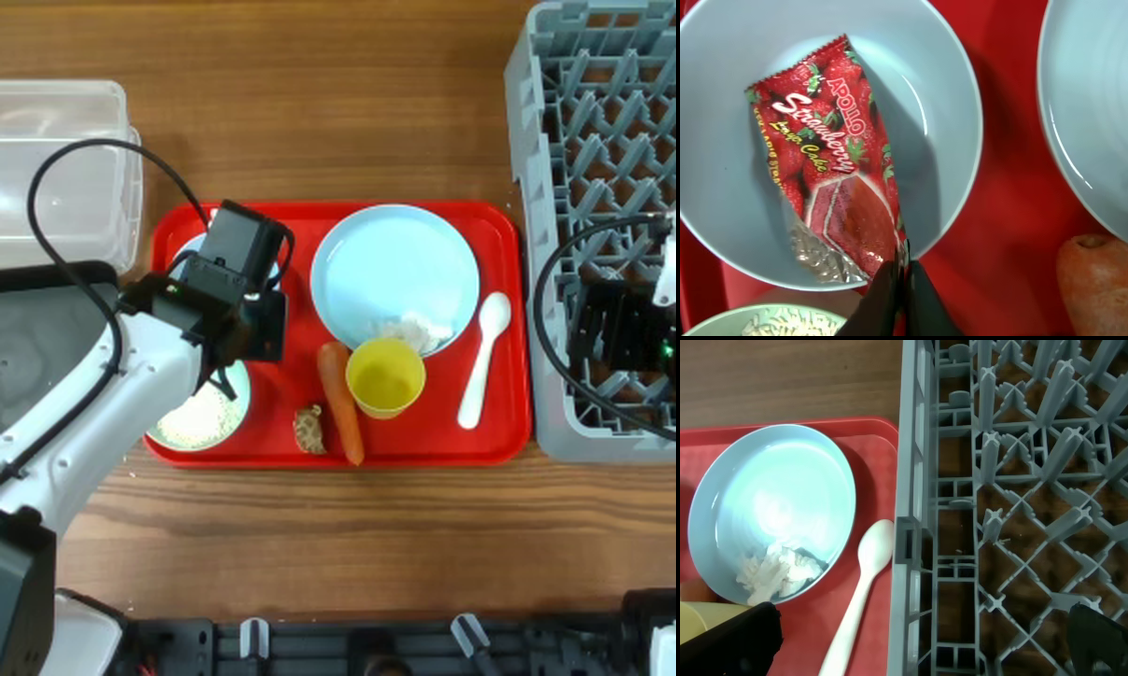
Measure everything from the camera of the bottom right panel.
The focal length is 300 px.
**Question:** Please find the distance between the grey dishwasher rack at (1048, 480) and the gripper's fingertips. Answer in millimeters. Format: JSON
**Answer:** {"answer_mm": 205}

